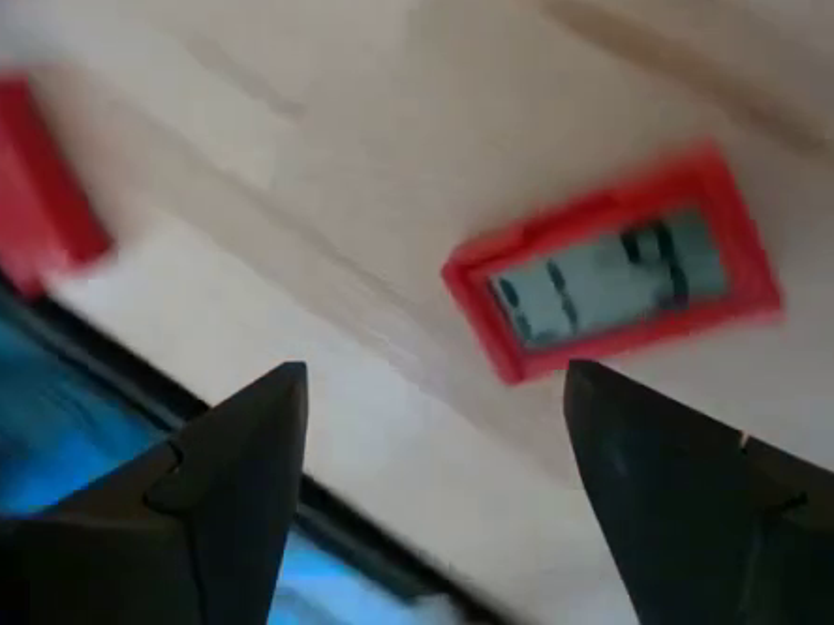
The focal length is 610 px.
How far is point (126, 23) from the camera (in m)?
0.156
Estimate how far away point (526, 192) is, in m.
0.139
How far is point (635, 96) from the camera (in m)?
0.121
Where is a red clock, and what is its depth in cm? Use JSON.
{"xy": [613, 288], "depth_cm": 12.8}
